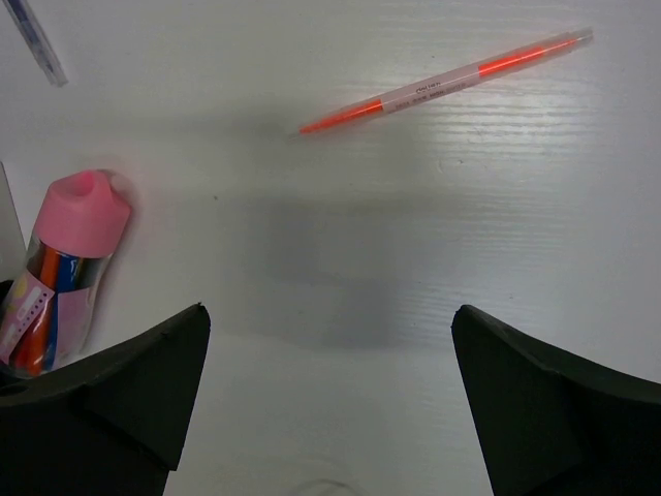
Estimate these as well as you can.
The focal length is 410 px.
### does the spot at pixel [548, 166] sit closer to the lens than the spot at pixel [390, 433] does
Yep

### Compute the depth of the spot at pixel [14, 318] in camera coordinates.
Approximately 9.2 inches

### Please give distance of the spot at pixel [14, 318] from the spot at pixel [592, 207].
Approximately 12.8 inches

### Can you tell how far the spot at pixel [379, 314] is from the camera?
Approximately 9.6 inches

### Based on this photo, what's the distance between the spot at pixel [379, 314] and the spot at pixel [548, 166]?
Approximately 4.8 inches

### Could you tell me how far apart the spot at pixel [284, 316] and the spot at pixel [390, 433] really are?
Approximately 4.1 inches

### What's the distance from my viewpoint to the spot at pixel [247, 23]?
Approximately 8.2 inches

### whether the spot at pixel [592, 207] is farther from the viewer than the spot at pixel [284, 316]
Nope

